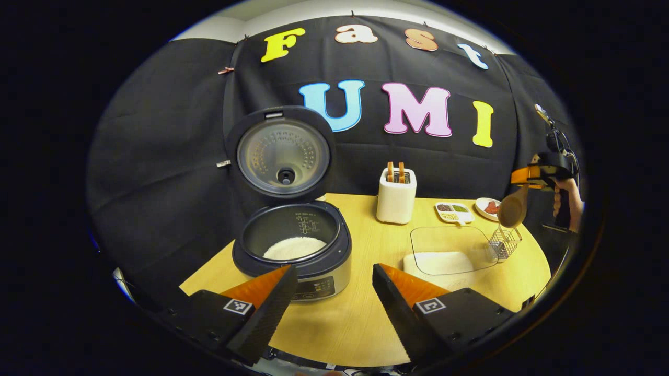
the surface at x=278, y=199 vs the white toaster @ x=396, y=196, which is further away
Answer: the white toaster @ x=396, y=196
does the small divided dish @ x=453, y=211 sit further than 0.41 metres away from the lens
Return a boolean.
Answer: true
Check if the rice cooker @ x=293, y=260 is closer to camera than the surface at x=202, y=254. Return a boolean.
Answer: true
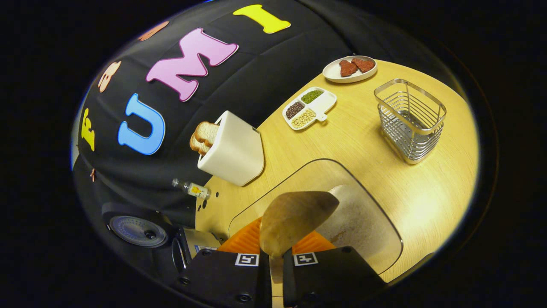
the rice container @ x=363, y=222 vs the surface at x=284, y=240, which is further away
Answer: the rice container @ x=363, y=222
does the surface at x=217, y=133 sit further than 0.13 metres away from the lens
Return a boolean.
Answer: true
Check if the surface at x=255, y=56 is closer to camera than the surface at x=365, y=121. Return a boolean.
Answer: false
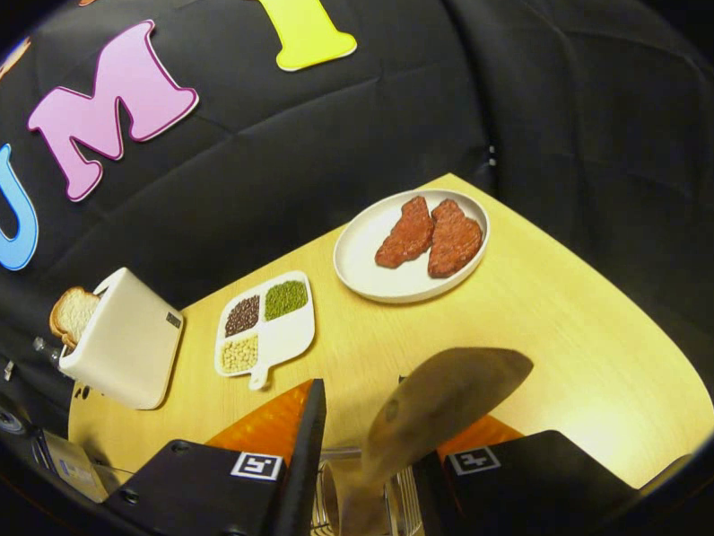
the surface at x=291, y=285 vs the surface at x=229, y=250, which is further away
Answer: the surface at x=229, y=250
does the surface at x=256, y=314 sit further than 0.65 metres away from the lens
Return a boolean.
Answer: false
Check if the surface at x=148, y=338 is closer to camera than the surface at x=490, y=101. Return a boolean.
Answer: true
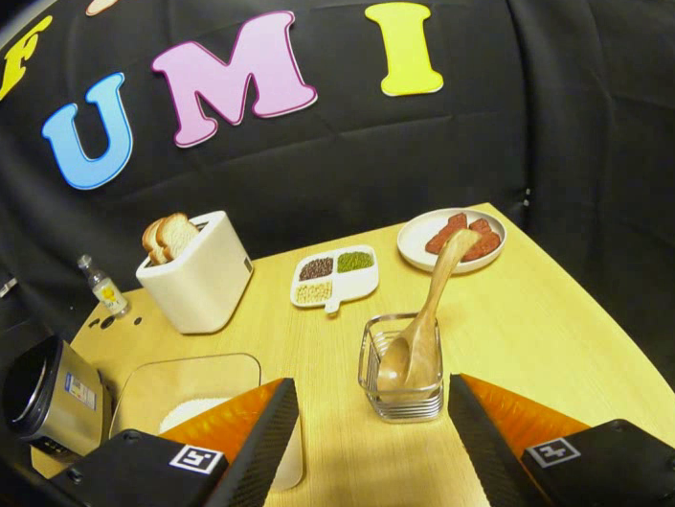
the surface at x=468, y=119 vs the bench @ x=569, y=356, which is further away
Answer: the surface at x=468, y=119
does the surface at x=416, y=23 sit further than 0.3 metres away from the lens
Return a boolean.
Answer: true
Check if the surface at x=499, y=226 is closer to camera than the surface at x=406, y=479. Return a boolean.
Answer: false
